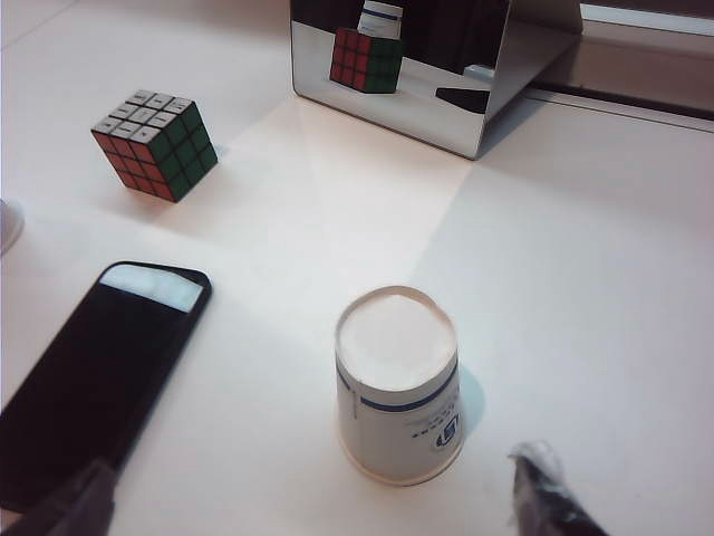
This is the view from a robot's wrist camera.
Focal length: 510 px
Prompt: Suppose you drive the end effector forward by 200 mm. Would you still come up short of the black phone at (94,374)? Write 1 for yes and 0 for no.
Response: 0

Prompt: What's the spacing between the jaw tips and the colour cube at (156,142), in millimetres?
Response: Roughly 332 mm.

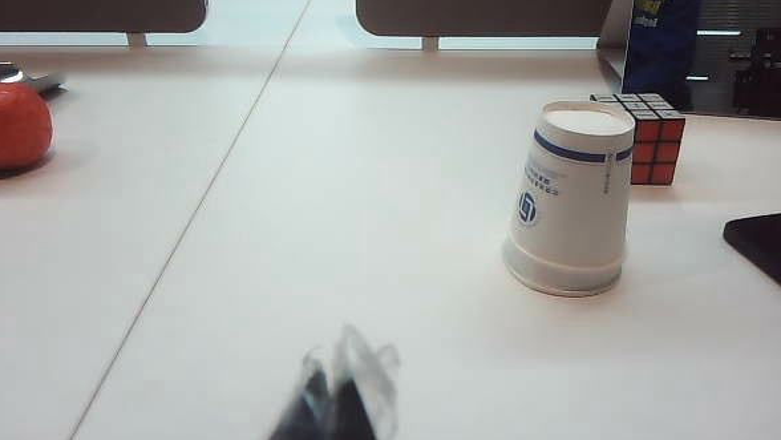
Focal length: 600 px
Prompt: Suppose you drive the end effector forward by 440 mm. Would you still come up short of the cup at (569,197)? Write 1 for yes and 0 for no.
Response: 0

